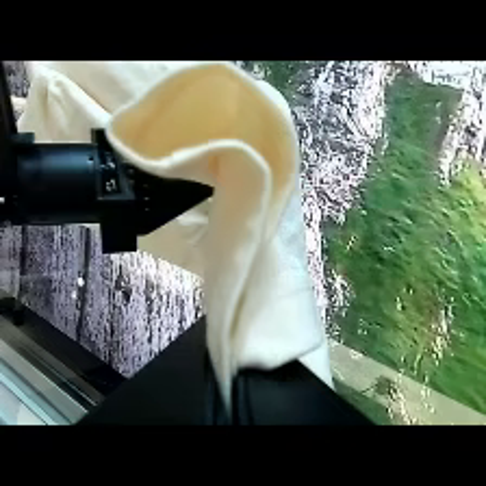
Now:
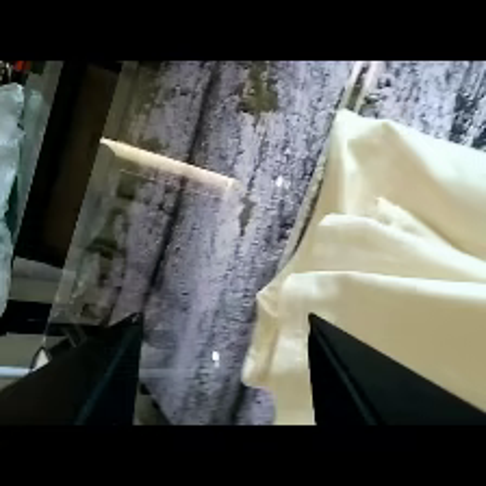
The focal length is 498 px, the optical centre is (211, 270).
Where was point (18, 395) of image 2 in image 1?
on the gripper
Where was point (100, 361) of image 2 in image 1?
on the gripper
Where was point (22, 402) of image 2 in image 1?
on the gripper
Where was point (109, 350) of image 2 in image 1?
on the gripper
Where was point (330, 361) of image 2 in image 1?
on the gripper
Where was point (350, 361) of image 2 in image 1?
on the gripper
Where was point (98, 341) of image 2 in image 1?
on the gripper
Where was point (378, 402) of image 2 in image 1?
on the gripper
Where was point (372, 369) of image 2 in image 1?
on the gripper
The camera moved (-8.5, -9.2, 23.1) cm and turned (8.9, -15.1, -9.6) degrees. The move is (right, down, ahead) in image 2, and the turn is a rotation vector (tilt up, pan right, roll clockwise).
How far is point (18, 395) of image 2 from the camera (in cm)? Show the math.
In image 1: it moves with the camera, so can't triangulate
Estimated depth: about 10.6 cm
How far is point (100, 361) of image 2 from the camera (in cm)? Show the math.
In image 1: it moves with the camera, so can't triangulate
Estimated depth: about 12.6 cm
